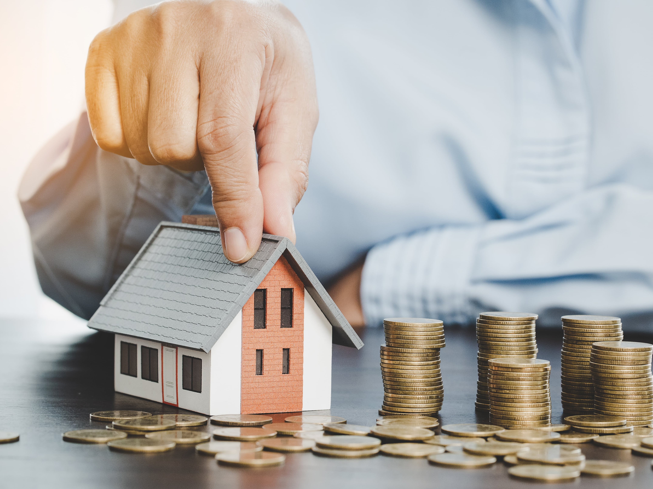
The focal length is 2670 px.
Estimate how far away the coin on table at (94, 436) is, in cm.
88.0
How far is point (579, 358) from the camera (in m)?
0.958
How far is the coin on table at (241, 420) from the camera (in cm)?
91.6
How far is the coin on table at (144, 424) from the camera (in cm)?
90.0
